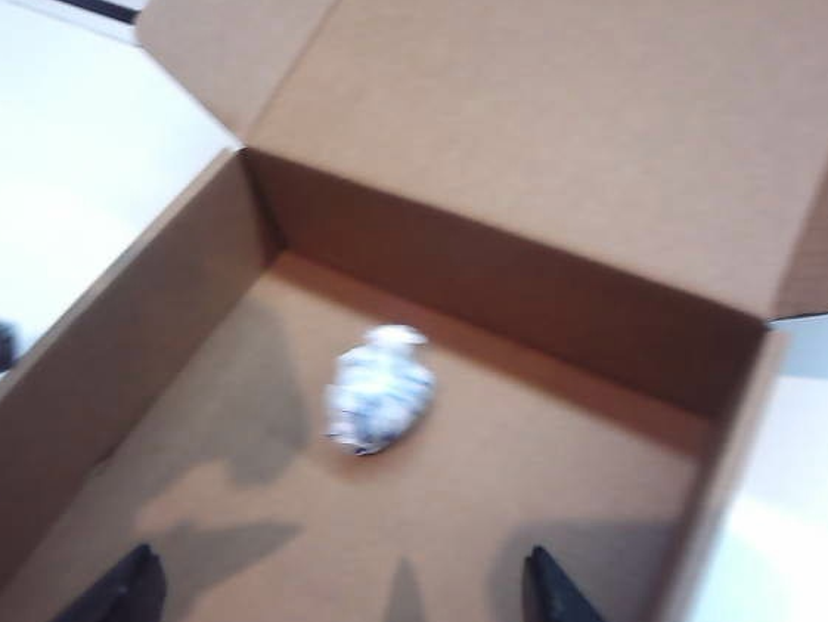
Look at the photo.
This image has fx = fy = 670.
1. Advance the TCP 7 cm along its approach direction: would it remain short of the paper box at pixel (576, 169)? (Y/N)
Y
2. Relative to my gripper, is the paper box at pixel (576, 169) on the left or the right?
right
